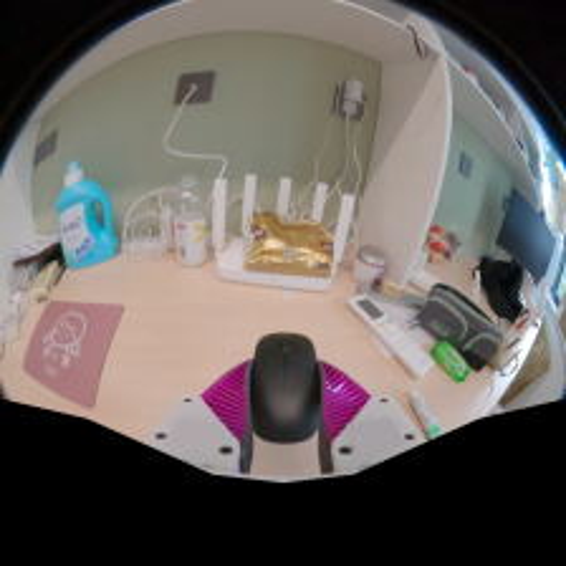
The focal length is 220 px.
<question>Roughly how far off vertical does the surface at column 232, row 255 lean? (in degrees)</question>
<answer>87 degrees</answer>
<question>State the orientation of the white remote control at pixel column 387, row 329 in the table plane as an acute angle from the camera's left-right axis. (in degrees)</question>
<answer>57 degrees</answer>
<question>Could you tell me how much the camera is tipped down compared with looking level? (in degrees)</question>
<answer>36 degrees</answer>
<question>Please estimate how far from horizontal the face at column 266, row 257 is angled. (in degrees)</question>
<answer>54 degrees</answer>
